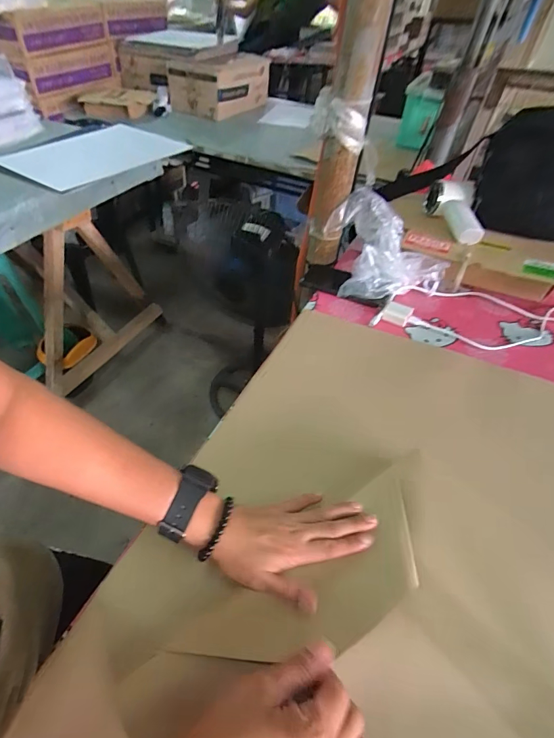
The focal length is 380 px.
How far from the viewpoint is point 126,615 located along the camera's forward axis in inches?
12.40

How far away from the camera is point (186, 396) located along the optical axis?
1658 millimetres

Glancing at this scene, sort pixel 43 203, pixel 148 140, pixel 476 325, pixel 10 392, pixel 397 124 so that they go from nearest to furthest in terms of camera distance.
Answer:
1. pixel 10 392
2. pixel 476 325
3. pixel 43 203
4. pixel 148 140
5. pixel 397 124

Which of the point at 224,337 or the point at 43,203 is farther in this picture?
the point at 224,337

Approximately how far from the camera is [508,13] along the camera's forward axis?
1.74m

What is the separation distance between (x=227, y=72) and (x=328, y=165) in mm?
1719

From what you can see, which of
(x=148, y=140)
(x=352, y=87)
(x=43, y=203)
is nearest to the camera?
(x=352, y=87)

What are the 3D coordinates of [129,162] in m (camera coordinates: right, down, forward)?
(-0.451, -0.600, 1.173)

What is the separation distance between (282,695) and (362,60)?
28.70 inches

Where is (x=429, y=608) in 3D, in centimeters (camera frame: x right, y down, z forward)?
(13.0, 21.0, 31.6)

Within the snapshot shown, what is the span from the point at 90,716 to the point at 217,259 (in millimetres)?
2116

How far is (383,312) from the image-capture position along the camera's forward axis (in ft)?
2.25

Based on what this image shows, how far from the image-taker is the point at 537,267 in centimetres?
71.0

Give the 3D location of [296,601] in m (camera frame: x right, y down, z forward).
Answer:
(0.015, 0.198, 0.295)

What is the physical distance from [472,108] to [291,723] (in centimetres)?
130.1

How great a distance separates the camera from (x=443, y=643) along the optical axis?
295mm

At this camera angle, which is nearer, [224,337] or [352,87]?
[352,87]

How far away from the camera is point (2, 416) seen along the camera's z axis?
270 mm

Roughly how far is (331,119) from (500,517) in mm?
602

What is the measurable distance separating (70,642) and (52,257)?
126.6 centimetres

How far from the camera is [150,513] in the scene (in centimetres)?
29.8

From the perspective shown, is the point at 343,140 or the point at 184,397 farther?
the point at 184,397

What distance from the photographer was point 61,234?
3.885 ft
